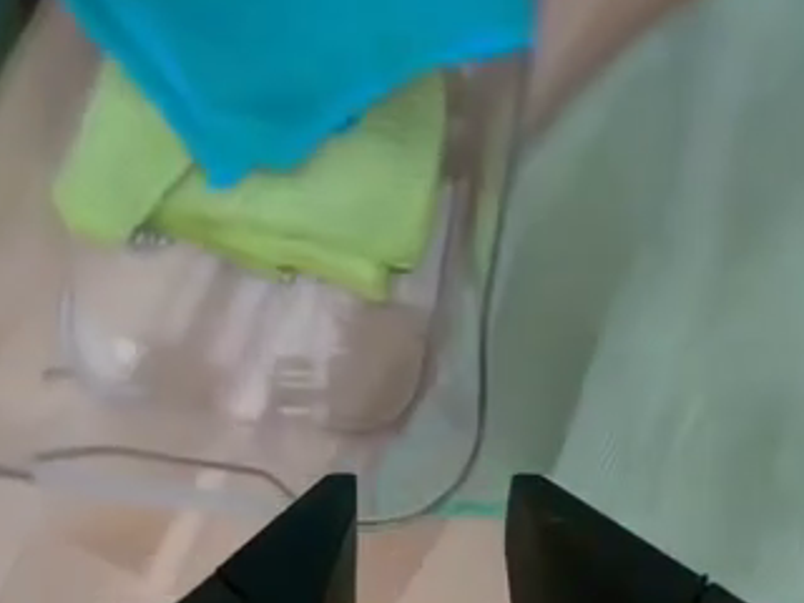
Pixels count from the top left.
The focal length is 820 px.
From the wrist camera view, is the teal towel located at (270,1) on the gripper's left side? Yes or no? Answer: Yes.
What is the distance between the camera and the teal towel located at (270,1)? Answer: 25 centimeters.
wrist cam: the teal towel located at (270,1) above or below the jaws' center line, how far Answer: 8 centimeters up.
